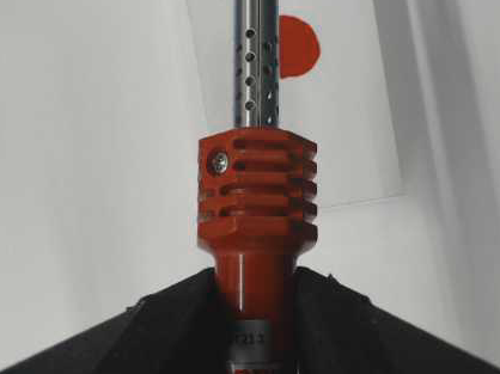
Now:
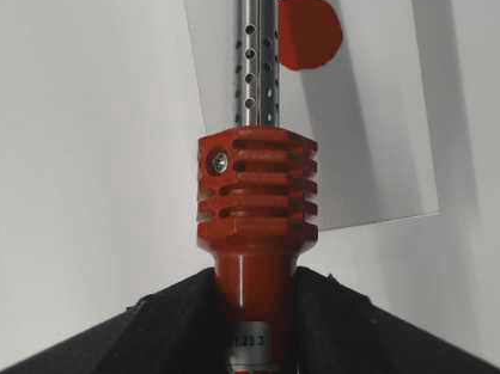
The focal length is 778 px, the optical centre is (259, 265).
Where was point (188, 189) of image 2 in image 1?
[189, 188]
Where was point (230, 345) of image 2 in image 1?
moved
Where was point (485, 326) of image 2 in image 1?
[451, 298]
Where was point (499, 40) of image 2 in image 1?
[453, 55]
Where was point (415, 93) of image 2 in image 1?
[381, 95]
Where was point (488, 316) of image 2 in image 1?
[454, 288]
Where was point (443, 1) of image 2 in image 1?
[404, 24]
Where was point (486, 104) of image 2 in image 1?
[444, 108]
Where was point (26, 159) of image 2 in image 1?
[56, 163]
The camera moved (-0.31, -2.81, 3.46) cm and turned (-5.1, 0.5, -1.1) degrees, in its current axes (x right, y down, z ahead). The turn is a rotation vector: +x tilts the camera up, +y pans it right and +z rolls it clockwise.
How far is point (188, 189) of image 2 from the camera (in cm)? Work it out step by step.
Match in image 1: (189, 188)
Lens distortion: small
Corrected for the turn = (189, 188) rotated by (5.1, -0.5, 1.1) degrees = (183, 116)
Parallax in y = 116 - 189 = -73 px
Pixels from centre = 116 - 265 = -149 px
Depth = (focal length * move down - pixels from centre * move ahead) / parallax = (778 * (-2.81) - (-149) * 3.46) / (-73) = (-2186.18 - (-515.54)) / (-73) = -1670.64 / (-73) = 22.9 cm
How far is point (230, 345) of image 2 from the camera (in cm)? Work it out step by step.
Match in image 1: it moved, so can't triangulate
Depth: about 14.7 cm
